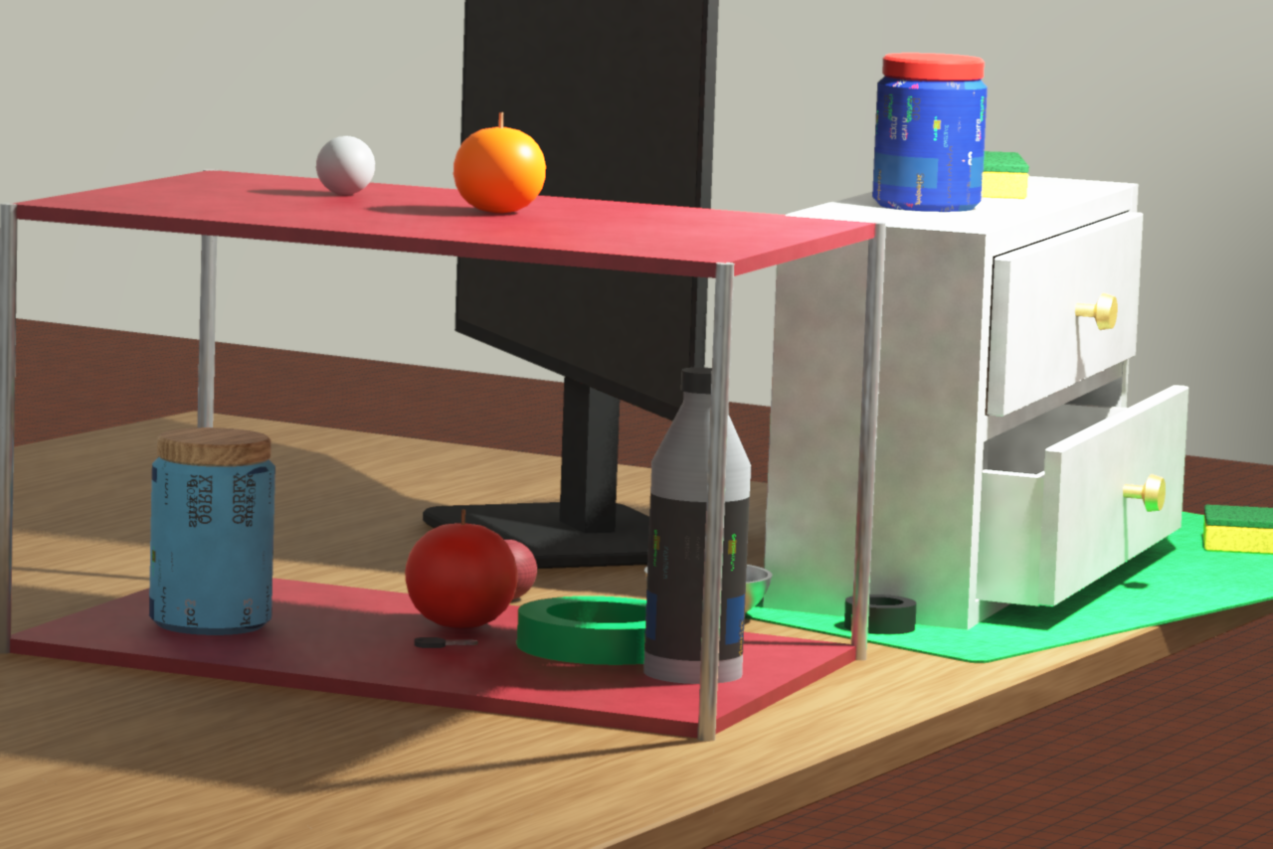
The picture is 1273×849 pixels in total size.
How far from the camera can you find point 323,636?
3082 millimetres

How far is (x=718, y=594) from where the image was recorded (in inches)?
111.87

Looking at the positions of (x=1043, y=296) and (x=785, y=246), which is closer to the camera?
(x=785, y=246)

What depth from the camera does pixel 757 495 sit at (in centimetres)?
376.2

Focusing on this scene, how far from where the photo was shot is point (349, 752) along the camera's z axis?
2.79 m

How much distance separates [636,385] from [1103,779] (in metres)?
2.44

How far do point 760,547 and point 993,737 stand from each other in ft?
7.98

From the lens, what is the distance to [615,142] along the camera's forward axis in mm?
3398

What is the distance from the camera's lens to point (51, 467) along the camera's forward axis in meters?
3.77

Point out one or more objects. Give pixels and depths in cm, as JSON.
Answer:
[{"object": "ball", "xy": [345, 165], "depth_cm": 310.2}]

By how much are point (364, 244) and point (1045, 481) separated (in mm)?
575

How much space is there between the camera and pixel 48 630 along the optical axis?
306.9 cm

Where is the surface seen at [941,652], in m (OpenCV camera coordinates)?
(0.208, 0.156, 3.142)

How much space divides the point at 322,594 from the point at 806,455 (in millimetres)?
354

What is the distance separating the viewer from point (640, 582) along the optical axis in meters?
3.37

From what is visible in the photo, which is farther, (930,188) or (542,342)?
(542,342)

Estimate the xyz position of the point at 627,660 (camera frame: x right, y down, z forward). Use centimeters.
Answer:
(-0.6, 15.5, 302.7)
